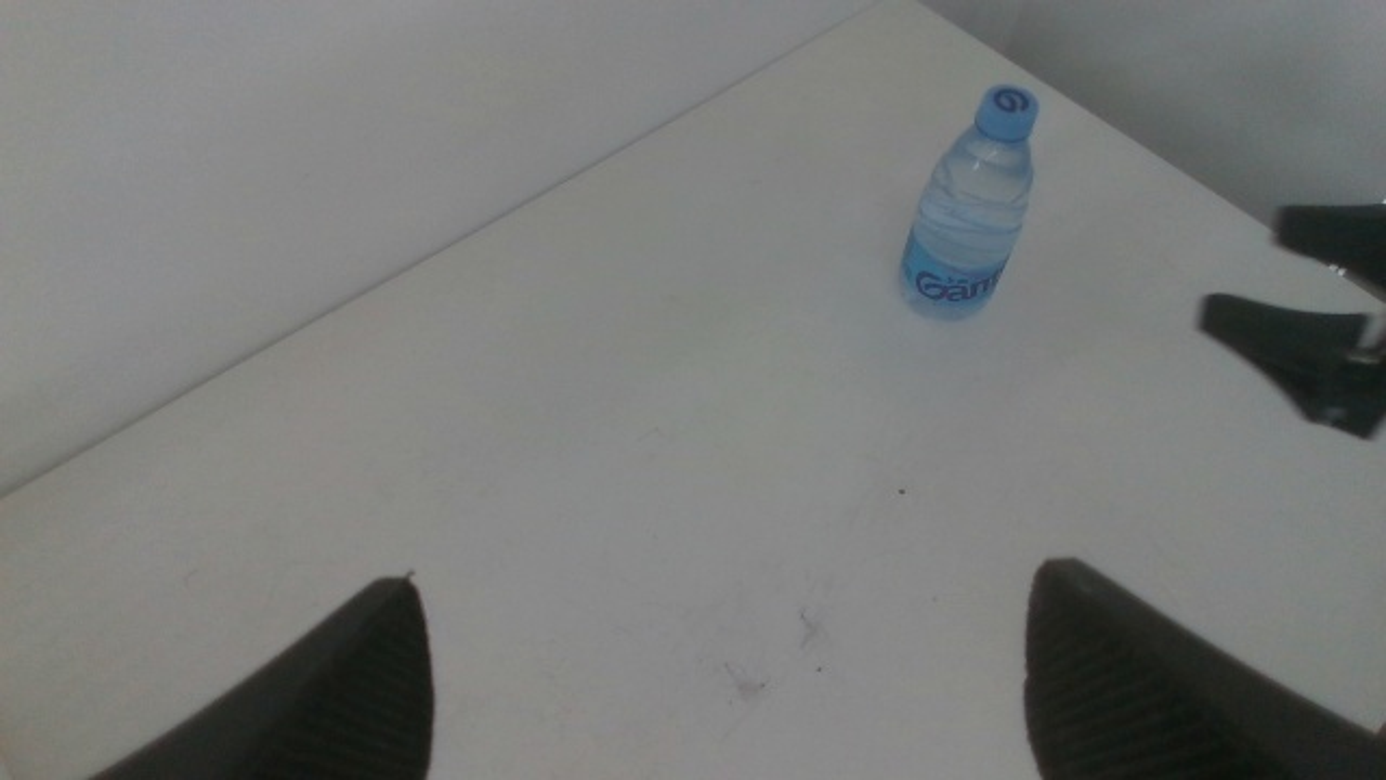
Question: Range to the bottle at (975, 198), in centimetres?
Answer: 56.3 cm

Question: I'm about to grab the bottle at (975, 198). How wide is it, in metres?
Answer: 0.059 m

